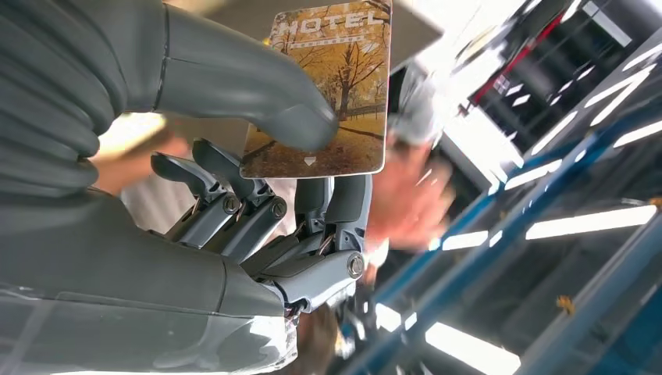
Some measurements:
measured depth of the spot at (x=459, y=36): 2 ft
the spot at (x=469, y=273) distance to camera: 13 ft
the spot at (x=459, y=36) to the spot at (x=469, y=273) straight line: 12 ft
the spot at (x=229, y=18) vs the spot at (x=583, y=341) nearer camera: the spot at (x=229, y=18)
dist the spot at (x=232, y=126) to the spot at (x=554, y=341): 8 ft
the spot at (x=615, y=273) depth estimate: 7 ft
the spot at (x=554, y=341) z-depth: 7 ft
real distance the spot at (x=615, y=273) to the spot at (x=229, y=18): 9 ft
